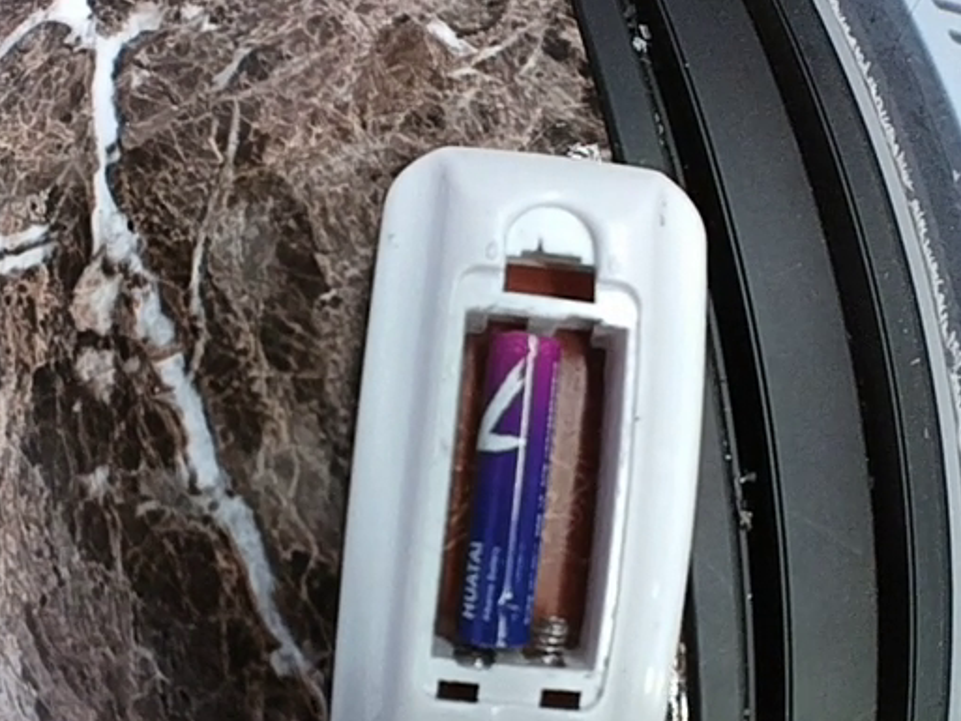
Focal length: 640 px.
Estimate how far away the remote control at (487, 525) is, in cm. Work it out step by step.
Real span ≈ 4.7 cm
Edges: (346, 512), (690, 544)
Span in the image = √((690 − 346)² + (544 − 512)²) = 345 px
Depth = focal length × real span ÷ span in the image = 640 × 4.7 ÷ 345 = 8.7 cm
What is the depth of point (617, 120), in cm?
10.5
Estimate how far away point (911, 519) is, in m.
0.10
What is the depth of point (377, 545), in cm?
8.4
